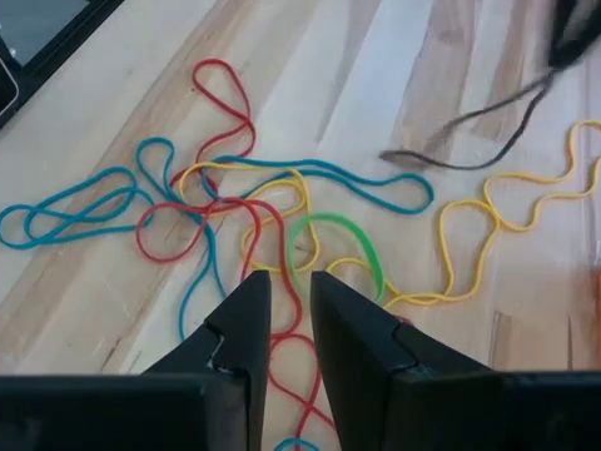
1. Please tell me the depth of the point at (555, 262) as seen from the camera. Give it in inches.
The point at (555, 262) sits about 10.6 in away.
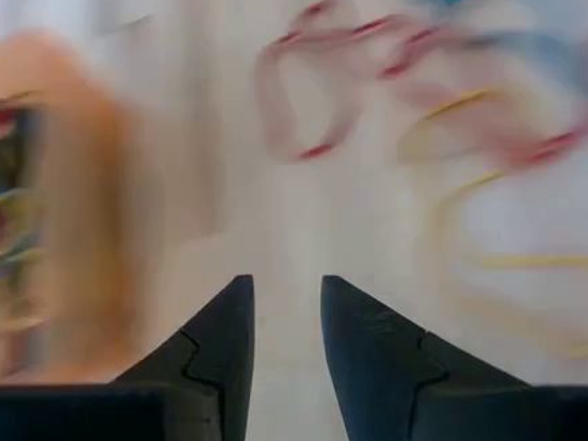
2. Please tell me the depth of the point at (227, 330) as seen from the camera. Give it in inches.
The point at (227, 330) sits about 2.9 in away.
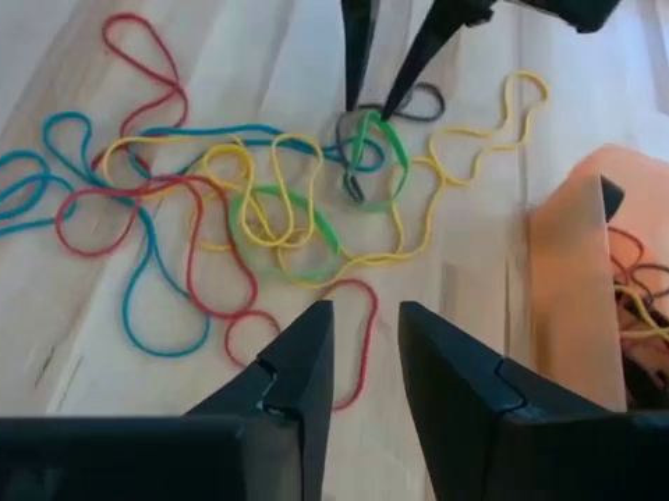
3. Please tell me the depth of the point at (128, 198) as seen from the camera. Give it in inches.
The point at (128, 198) sits about 9.3 in away.
